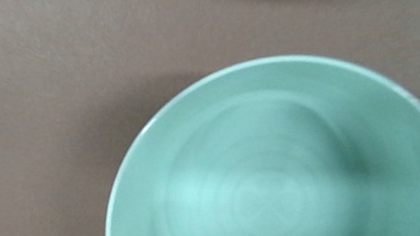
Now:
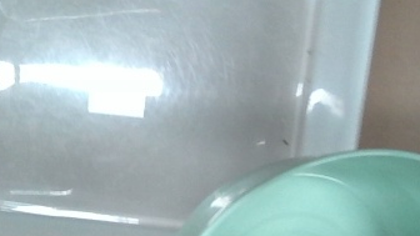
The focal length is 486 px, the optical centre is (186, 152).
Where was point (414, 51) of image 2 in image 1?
out of view
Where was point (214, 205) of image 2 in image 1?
moved
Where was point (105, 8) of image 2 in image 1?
out of view
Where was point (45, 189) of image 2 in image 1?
out of view
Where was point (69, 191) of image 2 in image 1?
out of view
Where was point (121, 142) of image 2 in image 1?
out of view
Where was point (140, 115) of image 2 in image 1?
out of view
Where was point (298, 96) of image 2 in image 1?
out of view
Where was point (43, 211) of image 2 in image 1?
out of view
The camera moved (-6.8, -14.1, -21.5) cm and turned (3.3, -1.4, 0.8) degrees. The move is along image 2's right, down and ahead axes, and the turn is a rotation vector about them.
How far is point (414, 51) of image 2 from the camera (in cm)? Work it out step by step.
Match in image 1: out of view, so can't triangulate
Depth by eye ≈ 38.5 cm
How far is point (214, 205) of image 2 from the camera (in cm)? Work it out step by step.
Match in image 1: it moved, so can't triangulate
Depth by eye ≈ 16.2 cm
